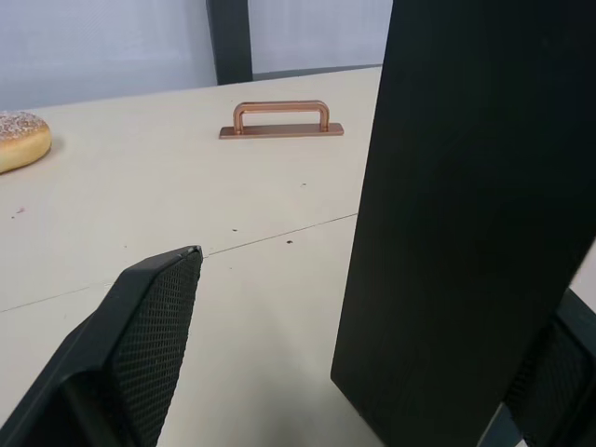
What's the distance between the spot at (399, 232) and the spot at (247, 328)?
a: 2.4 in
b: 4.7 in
b
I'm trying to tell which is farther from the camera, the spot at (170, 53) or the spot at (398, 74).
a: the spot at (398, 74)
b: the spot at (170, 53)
b
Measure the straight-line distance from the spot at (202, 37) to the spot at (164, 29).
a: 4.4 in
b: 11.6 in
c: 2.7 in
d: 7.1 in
c
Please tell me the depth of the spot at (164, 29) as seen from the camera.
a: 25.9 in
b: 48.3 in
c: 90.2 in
a
